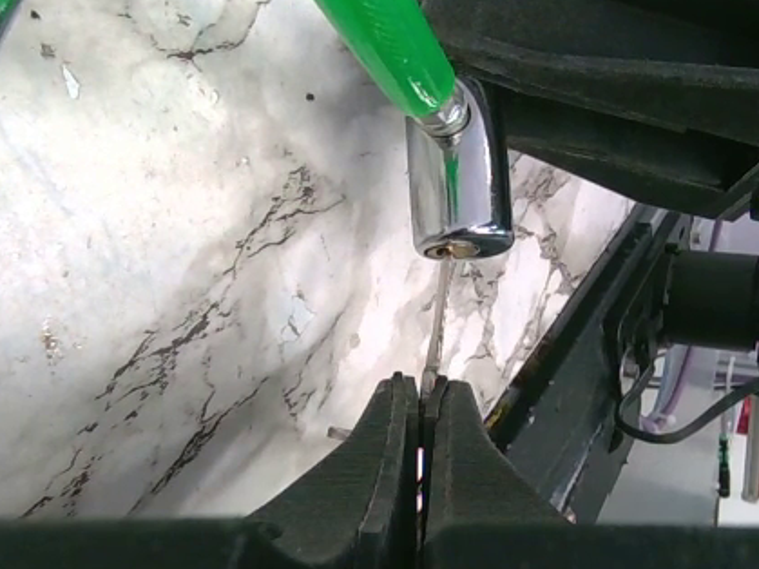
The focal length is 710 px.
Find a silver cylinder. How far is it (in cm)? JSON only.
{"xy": [457, 163], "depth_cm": 14.4}
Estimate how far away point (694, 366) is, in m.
0.64
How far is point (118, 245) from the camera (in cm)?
11.9
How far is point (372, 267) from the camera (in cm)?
18.6
